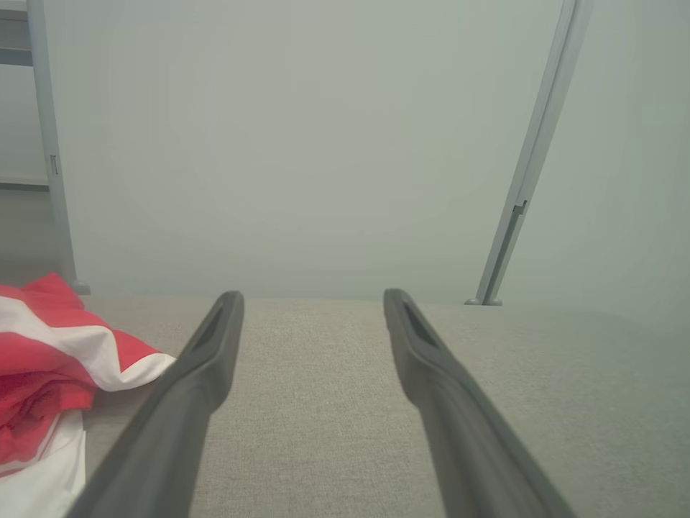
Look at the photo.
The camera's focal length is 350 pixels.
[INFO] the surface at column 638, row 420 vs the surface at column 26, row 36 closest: The surface at column 638, row 420.
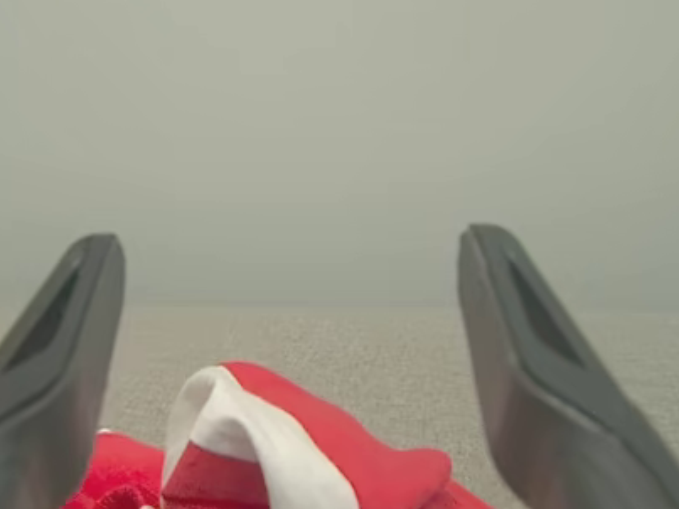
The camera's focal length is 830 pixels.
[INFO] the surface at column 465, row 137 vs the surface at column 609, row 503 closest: The surface at column 609, row 503.
